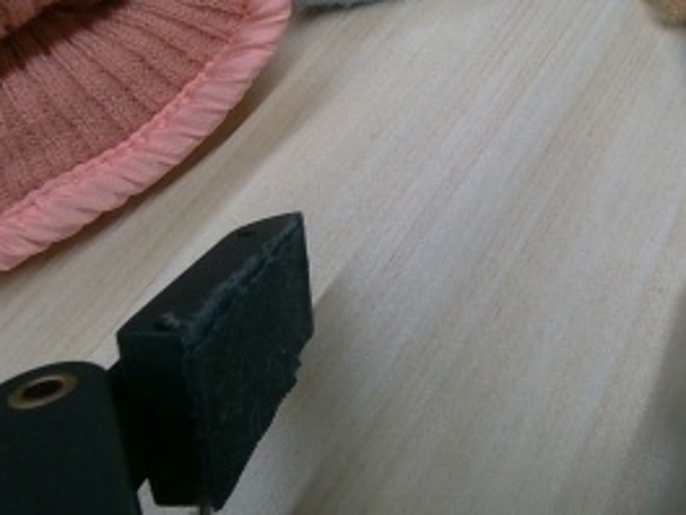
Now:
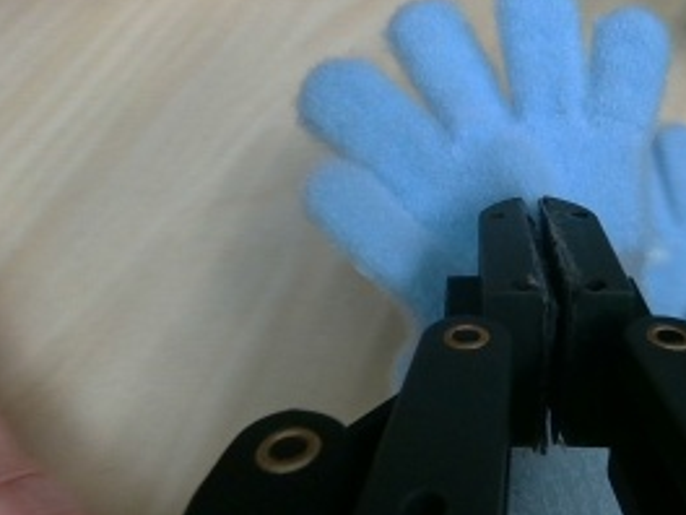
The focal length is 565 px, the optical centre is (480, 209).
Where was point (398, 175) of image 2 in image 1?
out of view
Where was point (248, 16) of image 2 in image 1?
out of view
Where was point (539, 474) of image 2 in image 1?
out of view
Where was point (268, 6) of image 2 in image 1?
out of view
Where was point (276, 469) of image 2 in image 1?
on the gripper
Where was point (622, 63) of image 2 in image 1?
out of view
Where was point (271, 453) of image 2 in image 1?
on the gripper
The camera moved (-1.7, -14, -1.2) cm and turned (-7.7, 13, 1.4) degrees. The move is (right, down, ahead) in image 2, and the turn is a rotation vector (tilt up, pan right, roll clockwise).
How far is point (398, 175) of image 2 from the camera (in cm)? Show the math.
Match in image 1: out of view, so can't triangulate
Depth ~ 12.3 cm
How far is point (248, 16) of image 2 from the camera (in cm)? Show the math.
Match in image 1: out of view, so can't triangulate
Depth ~ 18.1 cm
